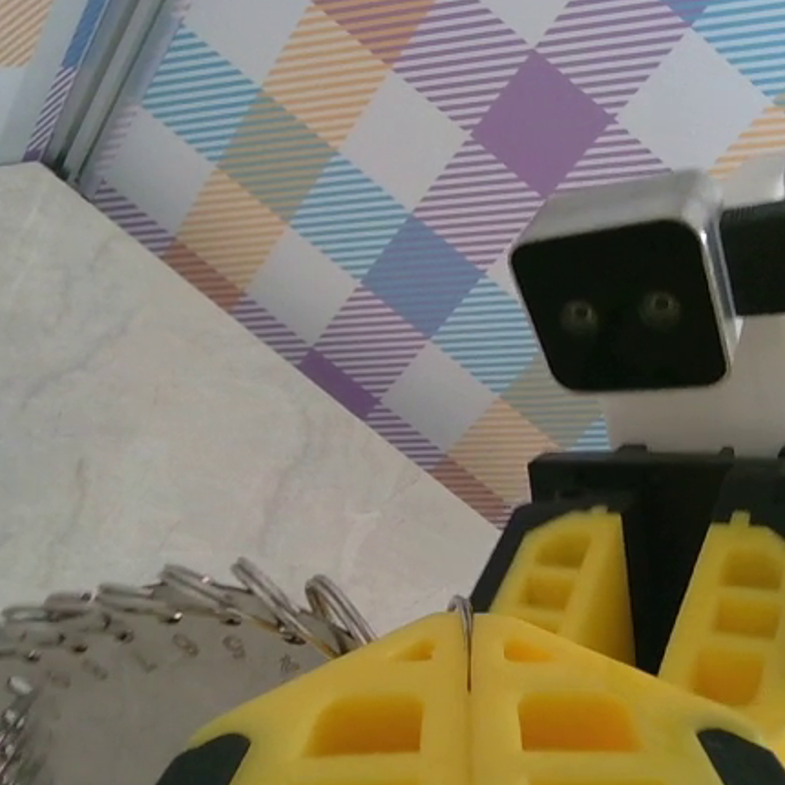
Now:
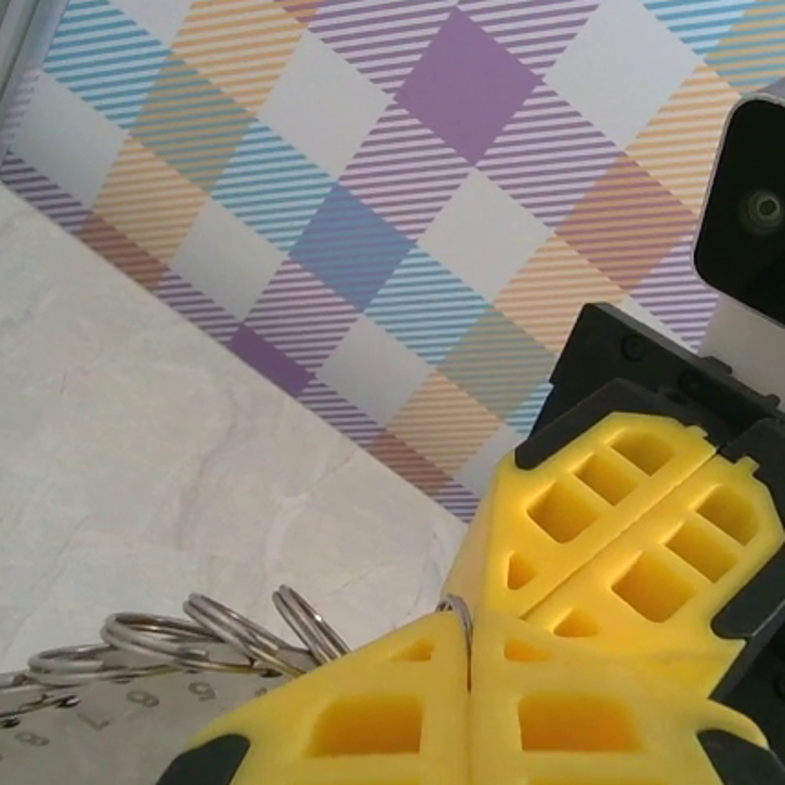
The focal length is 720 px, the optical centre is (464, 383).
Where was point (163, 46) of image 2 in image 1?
[254, 85]
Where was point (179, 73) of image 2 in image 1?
[268, 110]
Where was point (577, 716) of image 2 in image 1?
on the gripper
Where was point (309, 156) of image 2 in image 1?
[385, 188]
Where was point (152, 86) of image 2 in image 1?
[241, 122]
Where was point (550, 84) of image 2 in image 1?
[622, 123]
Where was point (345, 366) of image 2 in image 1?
[410, 391]
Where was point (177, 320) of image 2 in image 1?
[256, 341]
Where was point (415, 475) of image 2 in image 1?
[473, 502]
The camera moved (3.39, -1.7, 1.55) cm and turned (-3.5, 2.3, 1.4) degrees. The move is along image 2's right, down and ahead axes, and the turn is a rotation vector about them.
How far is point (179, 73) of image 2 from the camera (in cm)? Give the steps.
Same point in image 1: (268, 110)
Lens distortion: small
Without the rotation = (268, 110) rotated by (3.5, -2.3, -1.4) degrees = (224, 60)
Disparity in x = 224 − 179 = 45 px
Pixels from centre = 224 − 464 = -240 px
Depth = (focal length × move right − pixels from centre × move ahead) ÷ disparity = (720 × 3.39 − (-240) × 1.55) ÷ 45 = (2440.8 − (-372)) ÷ 45 = 2812.8 ÷ 45 = 62.5 cm
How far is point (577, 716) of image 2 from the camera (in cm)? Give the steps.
Same point in image 1: it moves with the camera, so can't triangulate
Depth ≈ 7.2 cm
